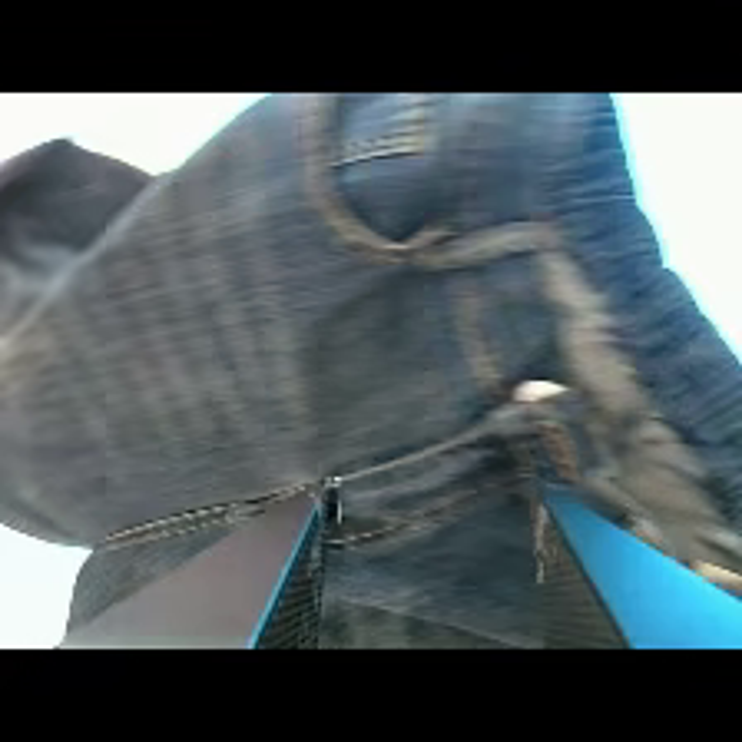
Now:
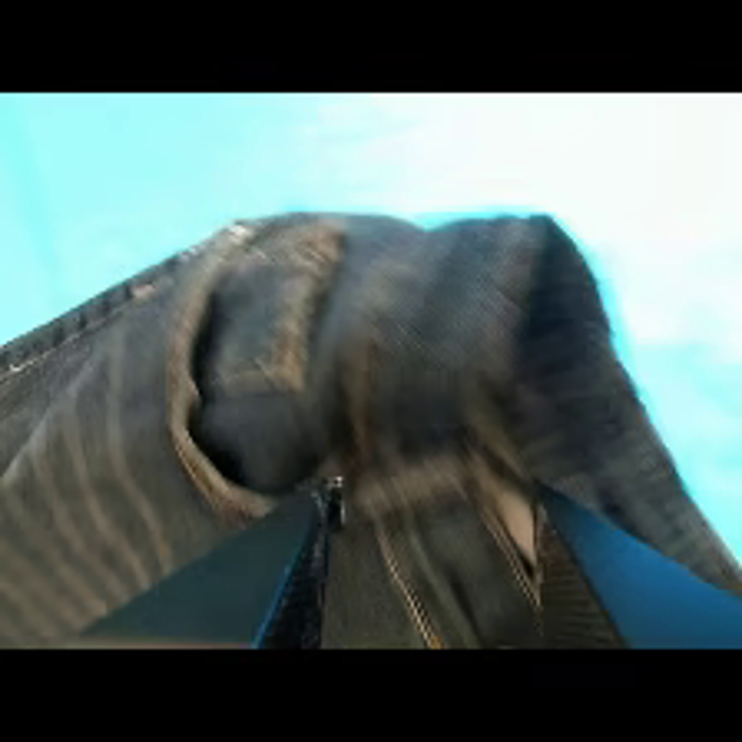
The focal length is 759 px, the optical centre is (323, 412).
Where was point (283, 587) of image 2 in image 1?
on the gripper
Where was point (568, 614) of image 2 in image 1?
on the gripper
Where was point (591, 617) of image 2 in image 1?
on the gripper
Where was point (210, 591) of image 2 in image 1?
on the gripper
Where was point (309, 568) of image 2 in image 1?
on the gripper
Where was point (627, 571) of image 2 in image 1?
on the gripper
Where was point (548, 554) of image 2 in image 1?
on the gripper
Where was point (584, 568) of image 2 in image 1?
on the gripper
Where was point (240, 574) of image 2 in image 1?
on the gripper
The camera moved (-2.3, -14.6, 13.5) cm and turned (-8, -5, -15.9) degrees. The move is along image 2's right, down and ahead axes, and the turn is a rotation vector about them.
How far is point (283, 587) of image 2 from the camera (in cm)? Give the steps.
Same point in image 1: it moves with the camera, so can't triangulate
Depth ~ 12.4 cm
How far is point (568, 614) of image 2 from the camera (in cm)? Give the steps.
Same point in image 1: it moves with the camera, so can't triangulate
Depth ~ 13.3 cm
